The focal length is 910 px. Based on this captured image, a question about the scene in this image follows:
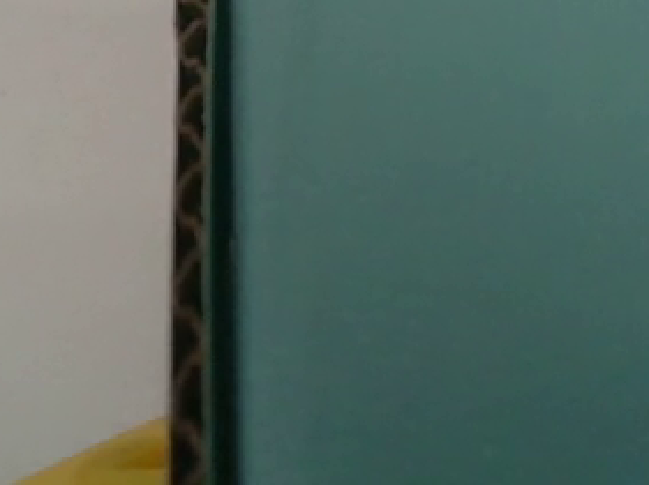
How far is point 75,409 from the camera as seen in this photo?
22.0 centimetres

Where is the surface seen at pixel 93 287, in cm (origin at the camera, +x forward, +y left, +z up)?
(23.4, 6.0, -1.1)

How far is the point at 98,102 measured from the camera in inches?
10.28

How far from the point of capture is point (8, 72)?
0.263 metres

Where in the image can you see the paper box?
[606, 308]

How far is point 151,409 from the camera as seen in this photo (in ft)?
0.729

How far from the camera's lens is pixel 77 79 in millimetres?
264

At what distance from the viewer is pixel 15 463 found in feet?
0.697

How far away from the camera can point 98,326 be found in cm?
23.0

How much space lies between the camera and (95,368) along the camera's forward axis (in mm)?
225
